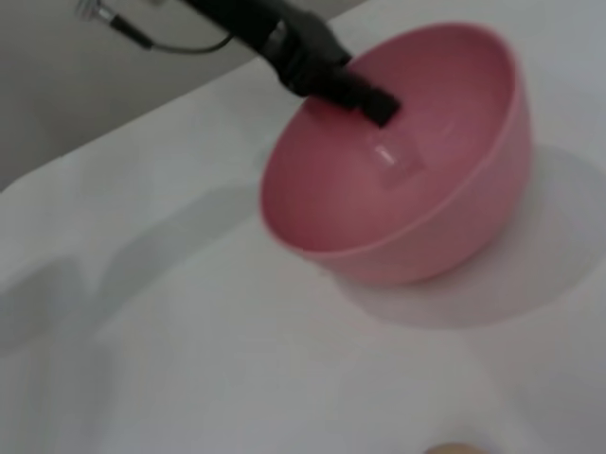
| pixel <363, 140> depth (centimetres) | 43.2 |
| true distance pixel <296, 153> to pixel <380, 96> (centimetres) | 7.3 |
| nearest to cam (pixel <433, 286>|pixel <397, 248>) | pixel <397, 248> |
| pixel <296, 153> z-depth (centimetres) | 42.6 |
